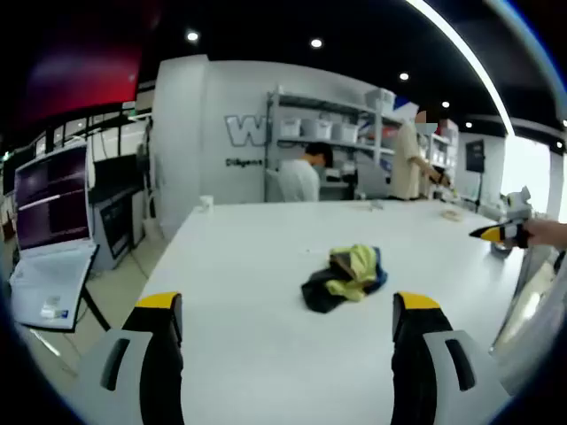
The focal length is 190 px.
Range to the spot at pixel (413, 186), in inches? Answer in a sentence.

The camera is 55.4 inches from the spot at pixel (413, 186).

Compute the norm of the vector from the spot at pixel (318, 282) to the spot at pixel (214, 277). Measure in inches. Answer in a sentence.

The distance is about 10.9 inches.

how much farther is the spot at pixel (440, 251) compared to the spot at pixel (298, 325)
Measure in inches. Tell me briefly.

10.0 inches behind.

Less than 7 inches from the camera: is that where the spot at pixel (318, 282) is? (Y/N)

N

